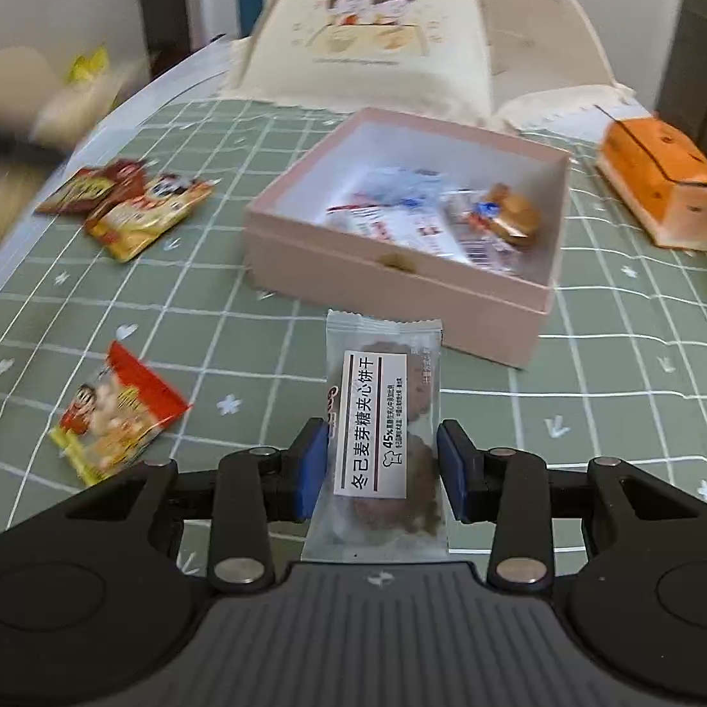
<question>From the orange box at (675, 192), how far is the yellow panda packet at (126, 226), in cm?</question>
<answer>~48.1 centimeters</answer>
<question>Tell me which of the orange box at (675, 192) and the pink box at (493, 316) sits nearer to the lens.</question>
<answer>the pink box</answer>
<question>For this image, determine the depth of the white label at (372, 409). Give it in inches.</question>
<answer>~5.3 inches</answer>
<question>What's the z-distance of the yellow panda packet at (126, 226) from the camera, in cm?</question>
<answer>~36.1 centimeters</answer>
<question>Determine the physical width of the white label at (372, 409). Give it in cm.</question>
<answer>~1.9 centimeters</answer>
